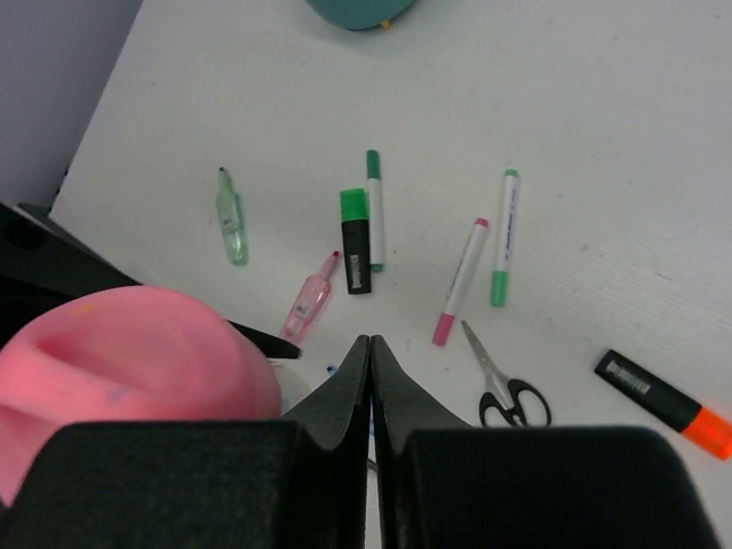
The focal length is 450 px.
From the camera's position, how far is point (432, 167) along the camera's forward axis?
17.20 inches

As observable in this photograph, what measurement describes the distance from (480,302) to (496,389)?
0.256 ft

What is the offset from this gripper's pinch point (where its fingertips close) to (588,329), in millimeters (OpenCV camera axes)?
(181, 23, 227)

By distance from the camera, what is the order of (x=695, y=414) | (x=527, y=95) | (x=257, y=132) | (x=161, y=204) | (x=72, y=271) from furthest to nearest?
(x=161, y=204), (x=257, y=132), (x=527, y=95), (x=695, y=414), (x=72, y=271)

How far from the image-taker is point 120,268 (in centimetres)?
57.1

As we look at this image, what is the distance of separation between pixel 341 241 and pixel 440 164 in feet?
0.412

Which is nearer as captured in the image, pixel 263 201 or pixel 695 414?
pixel 695 414

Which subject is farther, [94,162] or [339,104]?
[94,162]

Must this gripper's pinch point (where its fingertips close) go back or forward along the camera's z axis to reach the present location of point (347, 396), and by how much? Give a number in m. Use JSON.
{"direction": "back", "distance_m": 0.056}

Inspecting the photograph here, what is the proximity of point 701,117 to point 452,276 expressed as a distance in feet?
0.786

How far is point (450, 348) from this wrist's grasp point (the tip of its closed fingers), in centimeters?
27.9

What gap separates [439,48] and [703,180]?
265mm

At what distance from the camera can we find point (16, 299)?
0.133 meters

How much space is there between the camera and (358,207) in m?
0.445

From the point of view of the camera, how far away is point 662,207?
36.5 cm

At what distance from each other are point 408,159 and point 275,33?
0.770 ft

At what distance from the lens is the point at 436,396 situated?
1.365 feet

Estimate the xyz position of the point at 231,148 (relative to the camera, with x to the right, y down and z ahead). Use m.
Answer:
(-0.168, -0.156, 0.524)

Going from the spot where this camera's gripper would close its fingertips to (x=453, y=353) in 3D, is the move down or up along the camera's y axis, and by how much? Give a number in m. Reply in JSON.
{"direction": "down", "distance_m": 0.049}

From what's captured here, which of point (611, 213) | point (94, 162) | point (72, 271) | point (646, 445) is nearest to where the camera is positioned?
point (646, 445)

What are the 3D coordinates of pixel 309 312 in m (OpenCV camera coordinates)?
(-0.067, 0.032, 0.458)

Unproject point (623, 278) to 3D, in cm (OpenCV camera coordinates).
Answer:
(20.6, -0.3, 37.1)

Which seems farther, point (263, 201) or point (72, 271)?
point (263, 201)

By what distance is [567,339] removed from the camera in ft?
1.252

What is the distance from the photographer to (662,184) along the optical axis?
0.367 m

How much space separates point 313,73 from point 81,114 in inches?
15.34

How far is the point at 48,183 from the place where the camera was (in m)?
0.655
